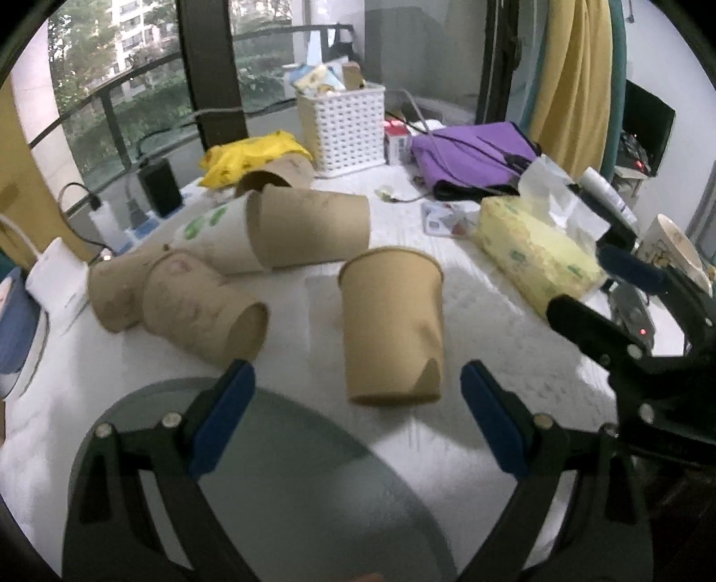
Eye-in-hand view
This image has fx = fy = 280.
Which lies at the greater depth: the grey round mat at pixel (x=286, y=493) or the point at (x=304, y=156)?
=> The point at (x=304, y=156) lies farther out.
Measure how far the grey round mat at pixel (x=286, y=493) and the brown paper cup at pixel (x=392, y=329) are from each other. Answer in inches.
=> About 4.6 inches apart.
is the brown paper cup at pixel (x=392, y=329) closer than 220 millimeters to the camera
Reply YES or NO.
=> YES
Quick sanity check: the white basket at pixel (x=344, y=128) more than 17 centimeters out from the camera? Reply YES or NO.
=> YES
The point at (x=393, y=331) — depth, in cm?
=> Roughly 13.6 centimeters.
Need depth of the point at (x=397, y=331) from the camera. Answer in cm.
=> 13.5 centimeters.
